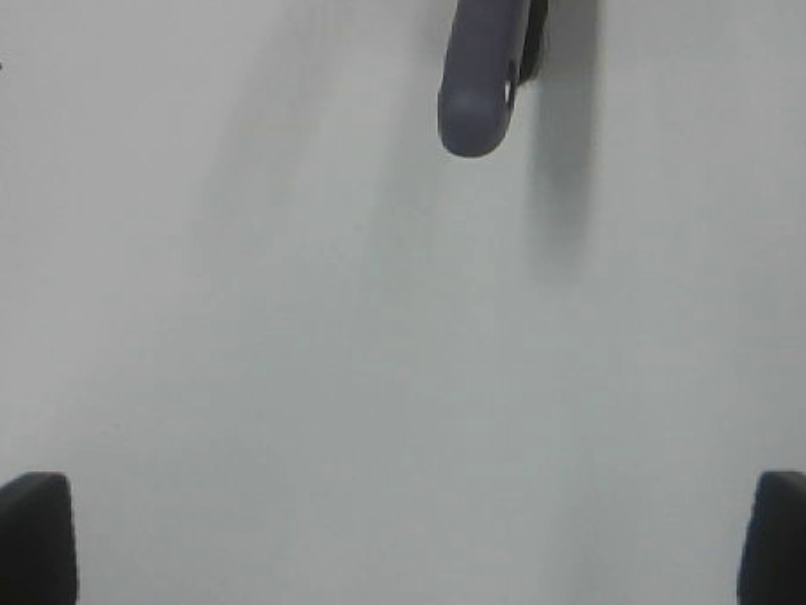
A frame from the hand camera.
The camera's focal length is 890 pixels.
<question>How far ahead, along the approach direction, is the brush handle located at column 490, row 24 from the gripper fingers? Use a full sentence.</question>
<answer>The approach-axis offset between the TCP and the brush handle located at column 490, row 24 is 246 mm.</answer>
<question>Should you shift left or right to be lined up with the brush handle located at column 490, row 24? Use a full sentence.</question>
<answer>With respect to the fingers, the brush handle located at column 490, row 24 is located on the right.</answer>
